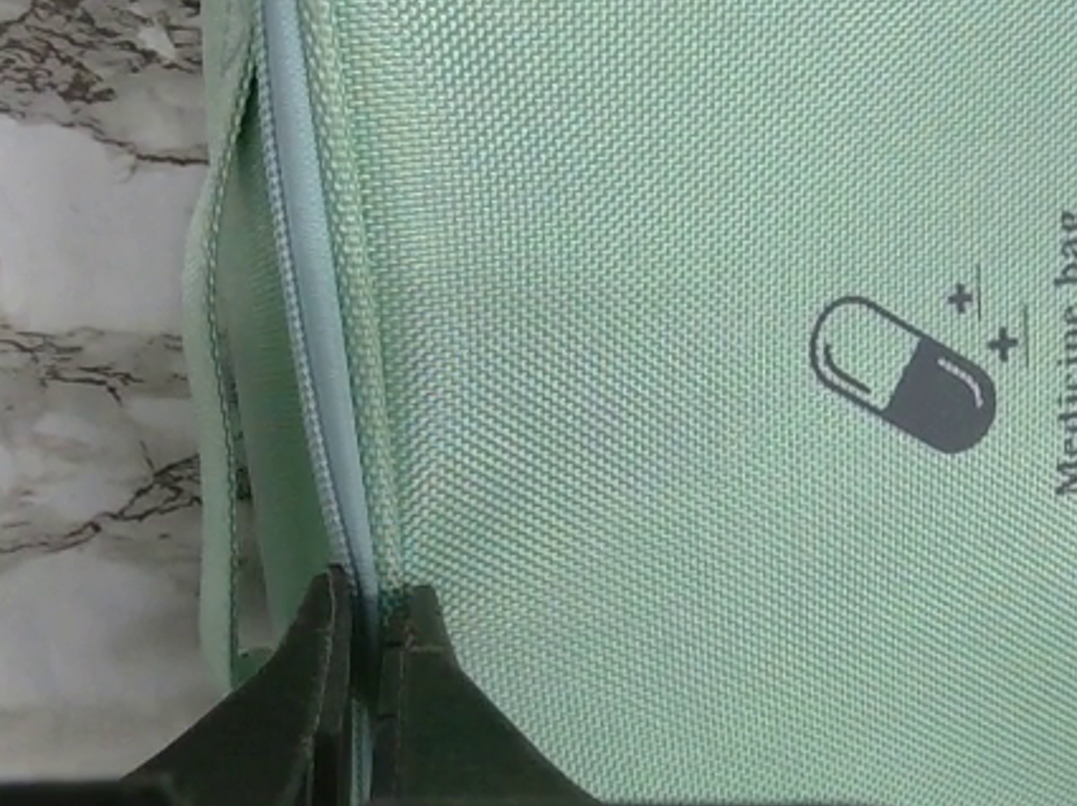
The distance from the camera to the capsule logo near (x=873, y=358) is 7 in.
